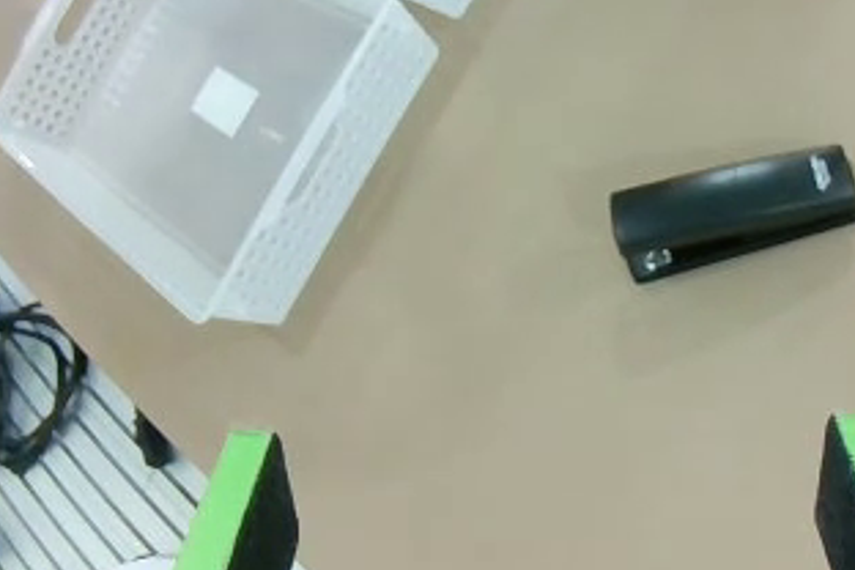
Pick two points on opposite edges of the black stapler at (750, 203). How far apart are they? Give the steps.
True span ≈ 11.3 cm
Opposite edges: (619, 240), (854, 175)
Span in the image = sqrt((854 - 619)^2 + (240 - 175)^2) = 244 px
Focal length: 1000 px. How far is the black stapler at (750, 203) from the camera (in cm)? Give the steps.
Depth = focal length * true span / span in the image = 1000 * 11.3 / 244 = 46.3 cm
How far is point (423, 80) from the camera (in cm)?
59.1
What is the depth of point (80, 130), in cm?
69.5
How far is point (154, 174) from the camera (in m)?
0.656
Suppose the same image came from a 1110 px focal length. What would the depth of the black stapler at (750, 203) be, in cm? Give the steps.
Depth = focal length * true span / span in the image = 1110 * 11.3 / 244 = 51.4 cm
